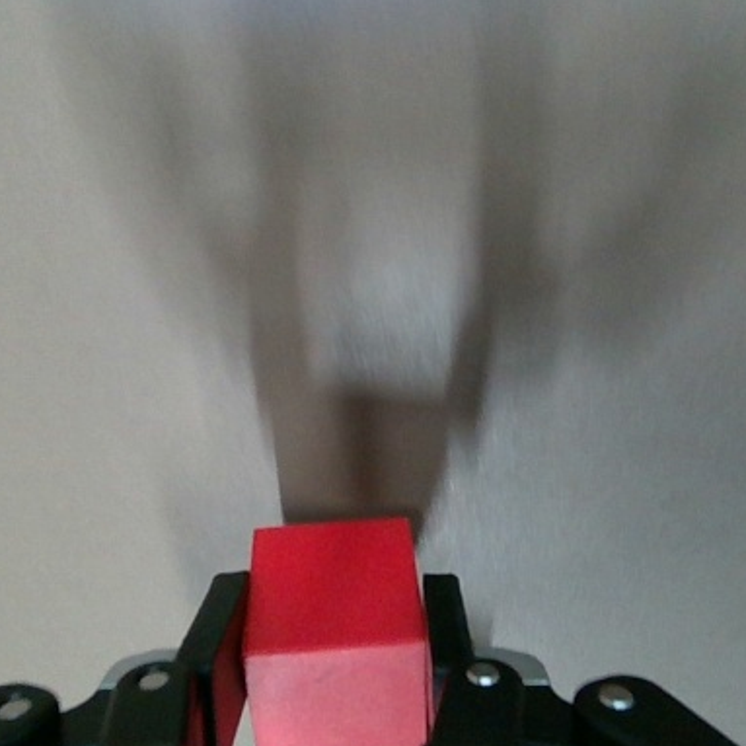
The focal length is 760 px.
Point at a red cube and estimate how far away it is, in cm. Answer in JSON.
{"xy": [335, 641], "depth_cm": 13.5}
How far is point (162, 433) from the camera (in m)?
0.182
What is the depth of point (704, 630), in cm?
19.6
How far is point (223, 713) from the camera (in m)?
0.130
